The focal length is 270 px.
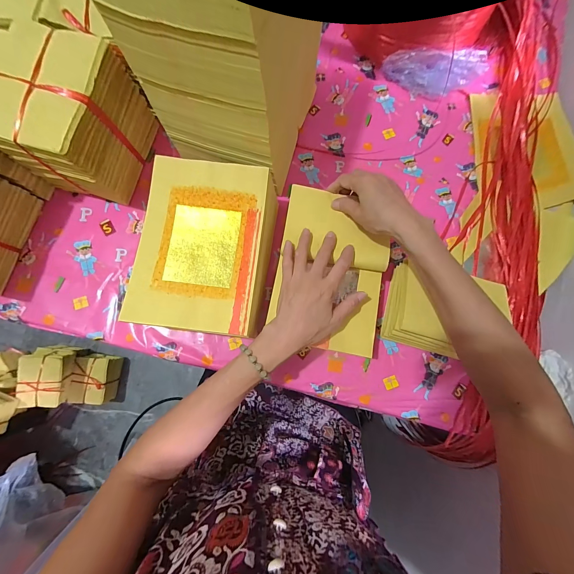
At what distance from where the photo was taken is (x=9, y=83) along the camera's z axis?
1.195ft

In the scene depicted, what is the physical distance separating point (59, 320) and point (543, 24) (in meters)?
1.031

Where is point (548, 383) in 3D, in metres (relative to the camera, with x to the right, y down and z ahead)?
(0.250, 0.092, 0.263)

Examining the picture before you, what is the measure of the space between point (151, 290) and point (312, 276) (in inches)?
8.15

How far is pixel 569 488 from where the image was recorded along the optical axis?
211 mm

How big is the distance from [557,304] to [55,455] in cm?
154.0

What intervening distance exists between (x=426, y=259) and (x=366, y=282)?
0.338 ft

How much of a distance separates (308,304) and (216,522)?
23.2 centimetres

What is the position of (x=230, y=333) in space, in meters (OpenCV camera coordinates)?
(-0.072, 0.059, 0.345)

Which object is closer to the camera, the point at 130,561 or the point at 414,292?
the point at 130,561

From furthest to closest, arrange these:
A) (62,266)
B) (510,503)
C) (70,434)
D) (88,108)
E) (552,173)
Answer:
1. (70,434)
2. (552,173)
3. (62,266)
4. (88,108)
5. (510,503)

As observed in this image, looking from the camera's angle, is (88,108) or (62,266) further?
(62,266)

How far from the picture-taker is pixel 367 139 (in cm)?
50.2

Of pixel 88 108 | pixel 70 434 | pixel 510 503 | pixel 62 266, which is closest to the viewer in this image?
pixel 510 503

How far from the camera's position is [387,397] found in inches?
16.60

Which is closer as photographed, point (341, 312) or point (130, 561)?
point (130, 561)

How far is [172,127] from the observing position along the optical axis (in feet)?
1.248

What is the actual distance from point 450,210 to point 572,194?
0.594 feet

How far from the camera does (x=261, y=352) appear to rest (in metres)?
0.336

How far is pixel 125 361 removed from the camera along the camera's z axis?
3.691ft

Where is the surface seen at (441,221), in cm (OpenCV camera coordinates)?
(26.7, -11.3, 47.5)

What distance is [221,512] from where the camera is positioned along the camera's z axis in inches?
10.18

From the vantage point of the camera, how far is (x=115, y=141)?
387 millimetres
